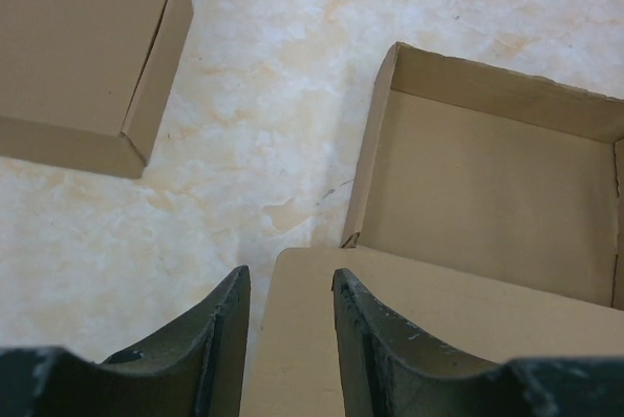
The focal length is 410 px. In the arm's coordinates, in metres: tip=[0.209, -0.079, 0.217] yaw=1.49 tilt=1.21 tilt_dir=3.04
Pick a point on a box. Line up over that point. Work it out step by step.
Box: at (488, 168)
Going straight down, the gripper lands at: (287, 325)
Offset right in the image ≈ 0.195 m
Offset up in the image ≈ 0.154 m
Image right, in the arm's axes = (cos(yaw), sin(yaw)) = (cos(1.49), sin(1.49)) = (0.081, 0.997)
Image up, in the arm's axes = (-sin(yaw), cos(yaw)) = (-0.997, 0.081)
Move = offset right * image right + offset up * image up = 0.195 * (0.081, 0.997) + 0.154 * (-0.997, 0.081) = (-0.138, 0.207) m
New position = tip + move = (0.209, -0.079) + (-0.138, 0.207) = (0.071, 0.128) m
Length of the move = sqrt((-0.138)^2 + 0.207^2) = 0.249 m
Lined up already (within 0.02 m)? 0.249 >= 0.02, so no
